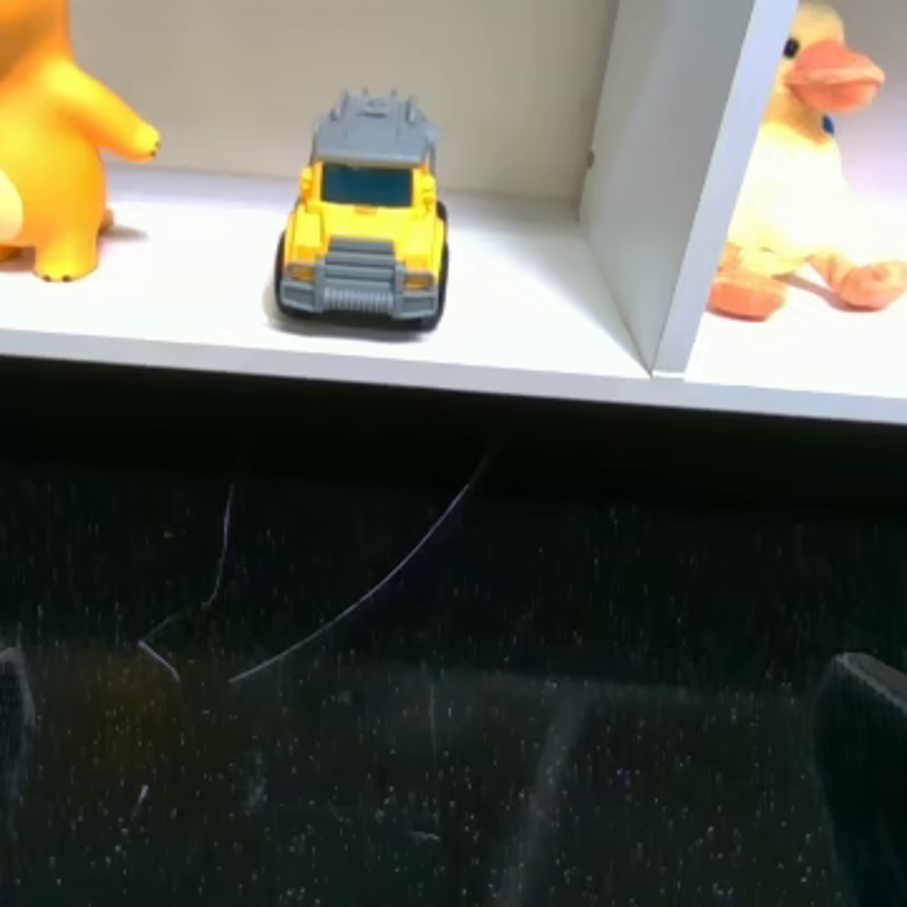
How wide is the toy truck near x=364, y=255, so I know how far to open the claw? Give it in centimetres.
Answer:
5.1 cm
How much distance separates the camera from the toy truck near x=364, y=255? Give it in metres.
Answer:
0.279 m
